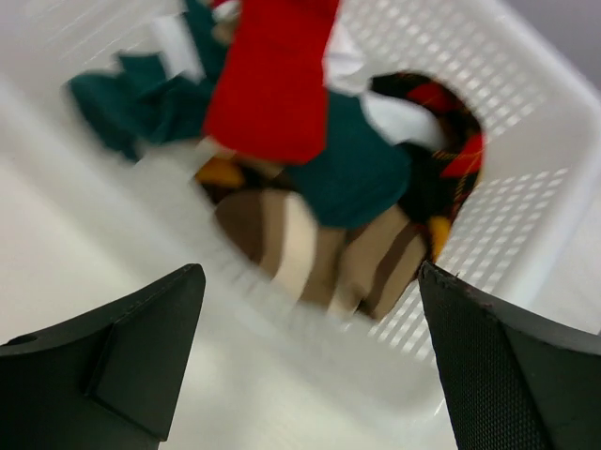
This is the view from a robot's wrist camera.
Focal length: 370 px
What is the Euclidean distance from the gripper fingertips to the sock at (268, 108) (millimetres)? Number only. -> 127
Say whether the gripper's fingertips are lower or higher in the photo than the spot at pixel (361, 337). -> higher
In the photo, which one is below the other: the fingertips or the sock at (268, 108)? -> the fingertips
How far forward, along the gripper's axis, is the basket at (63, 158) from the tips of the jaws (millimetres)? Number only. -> 55
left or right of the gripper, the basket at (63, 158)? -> left
